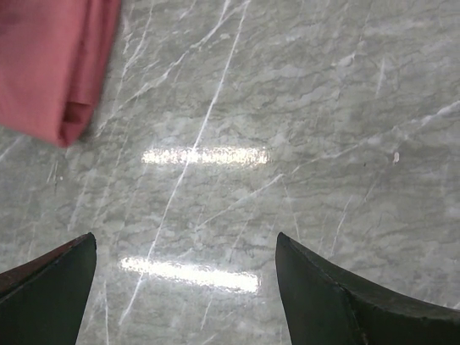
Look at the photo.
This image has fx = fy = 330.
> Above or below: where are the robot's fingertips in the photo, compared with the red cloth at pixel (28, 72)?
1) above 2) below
2
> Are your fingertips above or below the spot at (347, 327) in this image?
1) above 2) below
1
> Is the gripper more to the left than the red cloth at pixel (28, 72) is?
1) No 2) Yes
1
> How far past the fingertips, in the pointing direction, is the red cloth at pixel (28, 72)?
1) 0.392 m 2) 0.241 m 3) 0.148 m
2
